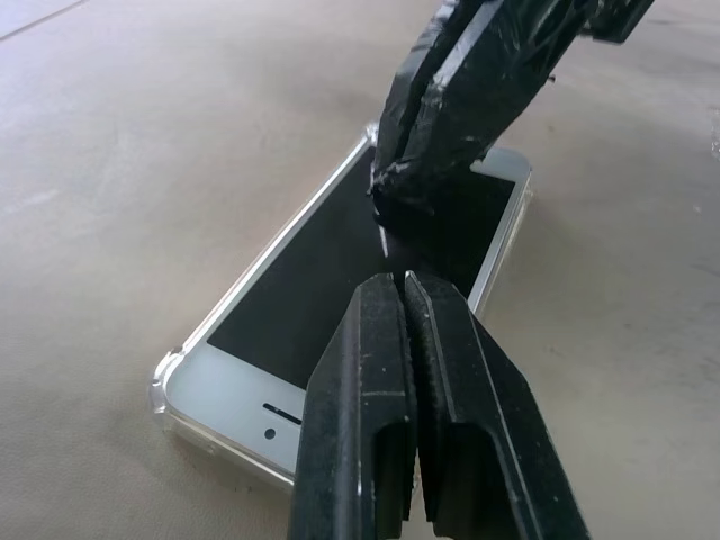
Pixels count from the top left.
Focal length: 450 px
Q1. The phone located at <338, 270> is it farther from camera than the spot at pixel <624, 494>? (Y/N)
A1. Y

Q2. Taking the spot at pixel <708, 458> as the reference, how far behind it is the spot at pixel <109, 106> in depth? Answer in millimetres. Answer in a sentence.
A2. The offset in depth of the spot at pixel <109, 106> relative to the spot at pixel <708, 458> is 63 millimeters.

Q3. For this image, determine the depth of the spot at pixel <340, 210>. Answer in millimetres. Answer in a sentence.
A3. The spot at pixel <340, 210> appears at a camera distance of 128 millimeters.

